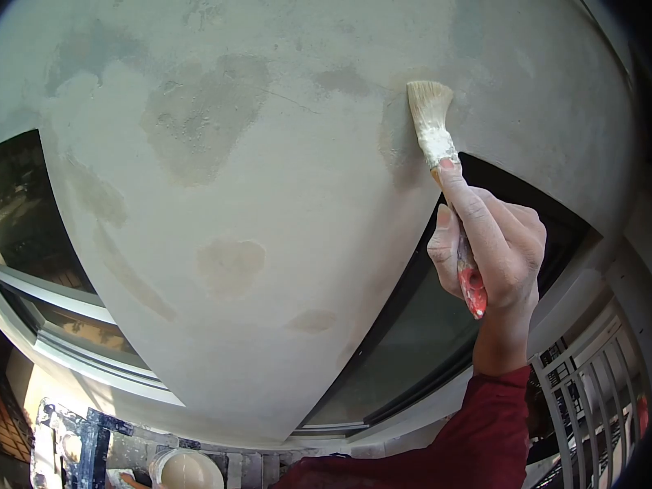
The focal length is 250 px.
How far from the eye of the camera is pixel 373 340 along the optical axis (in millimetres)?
531

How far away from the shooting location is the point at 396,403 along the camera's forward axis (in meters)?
1.120

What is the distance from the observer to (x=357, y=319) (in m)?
0.354

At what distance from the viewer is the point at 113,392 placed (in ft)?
2.349

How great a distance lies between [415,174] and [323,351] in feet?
1.065

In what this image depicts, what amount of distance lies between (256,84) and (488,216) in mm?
184

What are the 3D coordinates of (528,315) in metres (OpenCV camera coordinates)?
(0.196, 0.065, 0.175)

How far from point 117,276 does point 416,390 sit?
123.6 cm

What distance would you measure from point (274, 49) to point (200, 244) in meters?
0.199

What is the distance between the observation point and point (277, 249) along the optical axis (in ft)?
0.838

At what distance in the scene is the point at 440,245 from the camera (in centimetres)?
15.4

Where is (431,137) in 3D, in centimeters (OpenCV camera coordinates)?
(8.4, -8.4, 17.2)

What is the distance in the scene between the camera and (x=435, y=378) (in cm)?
91.7

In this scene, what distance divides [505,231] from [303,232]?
0.179m

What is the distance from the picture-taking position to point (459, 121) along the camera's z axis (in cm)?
18.3

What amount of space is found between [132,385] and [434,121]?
116.3cm

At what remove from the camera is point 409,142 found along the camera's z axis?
19.7cm

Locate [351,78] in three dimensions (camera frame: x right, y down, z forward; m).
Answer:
(0.022, -0.126, 0.160)
